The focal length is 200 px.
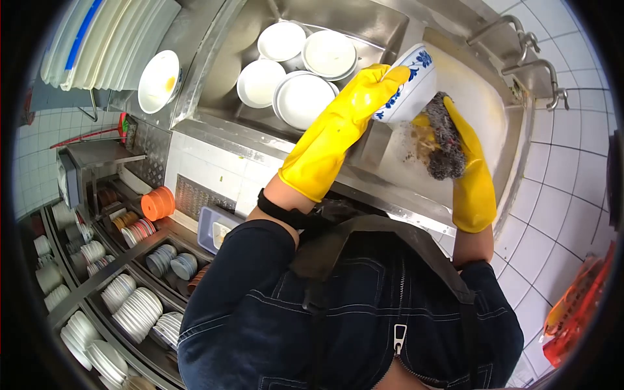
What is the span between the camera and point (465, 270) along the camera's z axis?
28.0cm

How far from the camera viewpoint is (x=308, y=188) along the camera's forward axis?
0.281 meters

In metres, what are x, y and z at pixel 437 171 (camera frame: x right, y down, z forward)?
(0.210, -0.019, 0.308)

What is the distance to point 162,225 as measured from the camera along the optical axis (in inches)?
56.85

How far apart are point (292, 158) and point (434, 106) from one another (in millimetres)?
256

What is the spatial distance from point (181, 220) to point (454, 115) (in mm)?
2013

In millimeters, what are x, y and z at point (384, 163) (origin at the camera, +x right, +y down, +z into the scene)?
(202, -57, 594)

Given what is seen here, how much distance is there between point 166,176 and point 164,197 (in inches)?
7.97

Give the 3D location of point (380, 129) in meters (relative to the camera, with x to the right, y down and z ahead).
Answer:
(0.154, -0.132, 0.472)

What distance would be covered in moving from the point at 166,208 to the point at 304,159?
1.760 meters

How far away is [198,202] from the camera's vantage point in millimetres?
1470

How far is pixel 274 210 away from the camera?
0.301 metres

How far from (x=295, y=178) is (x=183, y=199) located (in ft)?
5.622

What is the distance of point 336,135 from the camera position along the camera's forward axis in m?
0.273

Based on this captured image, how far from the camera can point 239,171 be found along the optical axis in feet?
4.527

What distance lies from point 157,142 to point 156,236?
848mm

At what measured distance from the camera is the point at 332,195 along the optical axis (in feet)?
1.724

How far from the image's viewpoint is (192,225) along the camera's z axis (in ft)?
5.006
